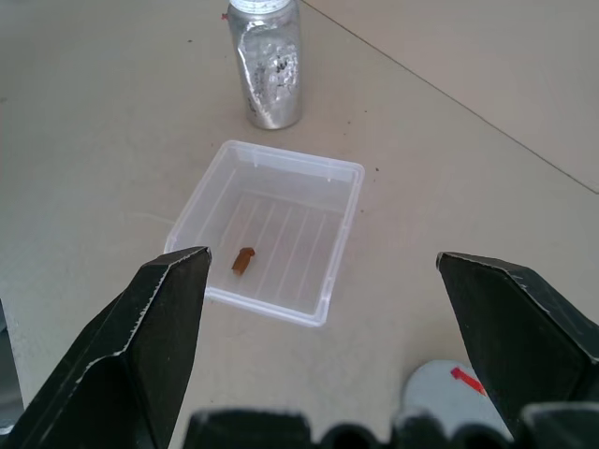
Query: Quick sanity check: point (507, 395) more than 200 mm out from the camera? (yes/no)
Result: No
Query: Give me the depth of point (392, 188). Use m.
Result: 0.309 m
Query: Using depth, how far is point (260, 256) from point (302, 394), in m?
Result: 0.102 m
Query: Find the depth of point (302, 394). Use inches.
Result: 9.0 in
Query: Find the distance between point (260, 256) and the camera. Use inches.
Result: 11.1 in
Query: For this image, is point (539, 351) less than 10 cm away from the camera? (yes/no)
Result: Yes
